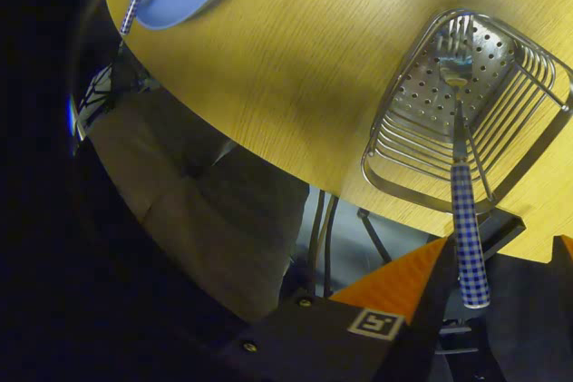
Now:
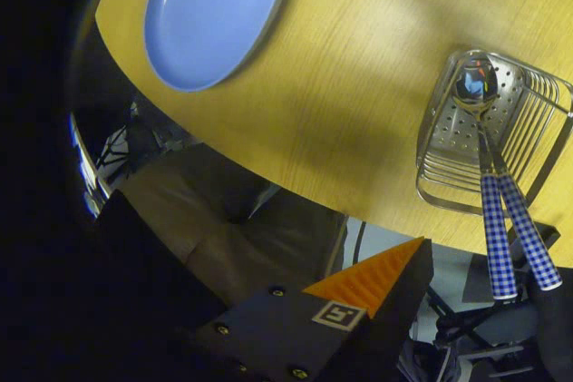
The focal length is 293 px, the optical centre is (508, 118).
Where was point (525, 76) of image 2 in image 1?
[518, 51]
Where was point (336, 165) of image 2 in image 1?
[291, 123]
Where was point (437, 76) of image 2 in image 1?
[416, 35]
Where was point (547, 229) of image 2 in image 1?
[512, 219]
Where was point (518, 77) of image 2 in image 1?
[509, 50]
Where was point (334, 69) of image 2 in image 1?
[304, 15]
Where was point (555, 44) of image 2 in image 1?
[557, 19]
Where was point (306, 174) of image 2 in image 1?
[260, 129]
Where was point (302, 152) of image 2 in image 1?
[258, 105]
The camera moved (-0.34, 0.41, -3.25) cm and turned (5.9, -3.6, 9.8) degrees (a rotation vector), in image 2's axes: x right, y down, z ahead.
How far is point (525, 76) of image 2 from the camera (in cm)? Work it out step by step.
Match in image 1: (518, 51)
Lens distortion: too large to triangulate
Depth ≈ 24.8 cm
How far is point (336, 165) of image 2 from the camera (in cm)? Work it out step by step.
Match in image 1: (291, 123)
Lens distortion: too large to triangulate
Depth ≈ 22.9 cm
